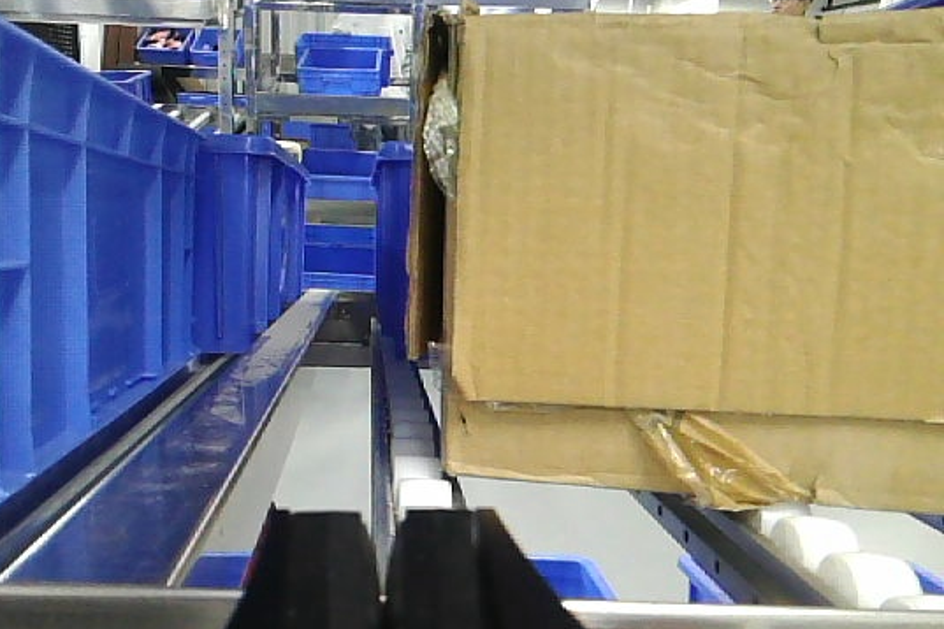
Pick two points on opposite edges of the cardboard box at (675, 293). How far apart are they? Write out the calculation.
Physical span: about 18.4 cm
Edge pixels: (675, 16), (675, 489)
Span in the image = 489 - 16 = 473 px
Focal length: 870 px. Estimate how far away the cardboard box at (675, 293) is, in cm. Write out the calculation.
Distance from the camera = focal length * physical span / span in the image = 870 * 18.4 / 473 = 33.8 cm
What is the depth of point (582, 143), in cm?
33.8
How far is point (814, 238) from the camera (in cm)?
33.2
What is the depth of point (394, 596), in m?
0.094
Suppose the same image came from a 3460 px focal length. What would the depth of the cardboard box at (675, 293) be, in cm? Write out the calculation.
Distance from the camera = focal length * physical span / span in the image = 3460 * 18.4 / 473 = 134.6 cm
